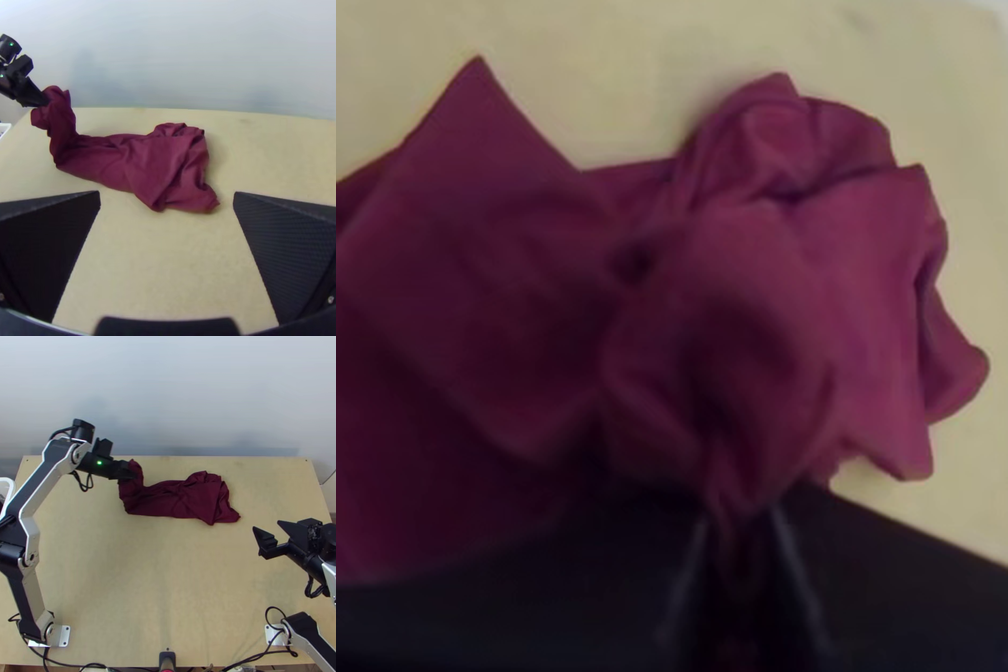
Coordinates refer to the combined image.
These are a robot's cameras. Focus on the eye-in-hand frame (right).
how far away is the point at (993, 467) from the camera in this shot approx. 488 millimetres
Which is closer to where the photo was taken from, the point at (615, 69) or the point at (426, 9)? the point at (426, 9)
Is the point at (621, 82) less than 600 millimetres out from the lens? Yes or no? yes
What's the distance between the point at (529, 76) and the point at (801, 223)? approx. 144 millimetres
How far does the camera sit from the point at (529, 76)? approx. 312 millimetres
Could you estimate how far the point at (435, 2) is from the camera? approx. 287 millimetres
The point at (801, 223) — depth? approx. 343 millimetres
